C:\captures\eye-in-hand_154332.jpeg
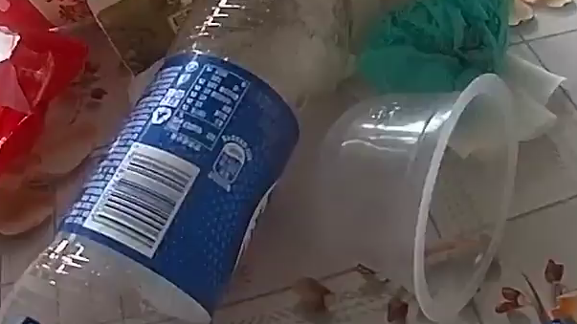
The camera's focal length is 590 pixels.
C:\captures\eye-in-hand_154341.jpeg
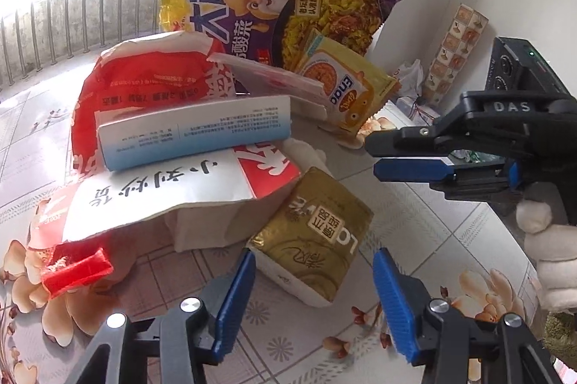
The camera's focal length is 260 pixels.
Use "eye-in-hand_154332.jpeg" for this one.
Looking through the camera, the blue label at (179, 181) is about 199 mm away.
